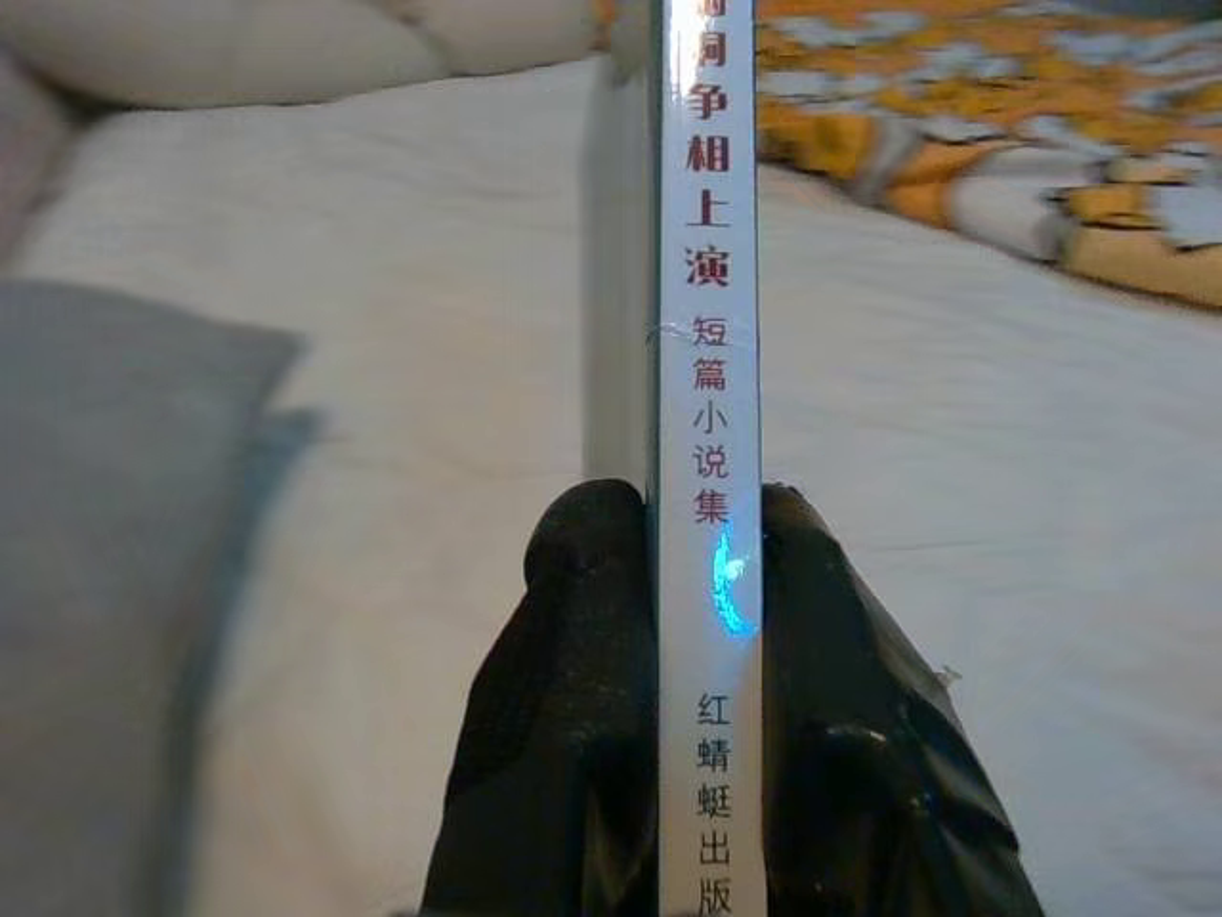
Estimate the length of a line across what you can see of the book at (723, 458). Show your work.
Actual span ≈ 1.0 cm
Edges: (657, 458), (760, 458)
Apparent span = 760 - 657 = 103 px
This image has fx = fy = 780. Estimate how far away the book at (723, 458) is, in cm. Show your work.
Distance from the camera = focal length · actual span / apparent span = 780 · 1.0 / 103 = 7.6 cm
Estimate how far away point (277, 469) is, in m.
0.437
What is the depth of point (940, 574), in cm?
38.2
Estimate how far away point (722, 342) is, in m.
0.078
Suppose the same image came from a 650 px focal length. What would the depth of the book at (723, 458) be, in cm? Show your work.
Distance from the camera = focal length · actual span / apparent span = 650 · 1.0 / 103 = 6.3 cm
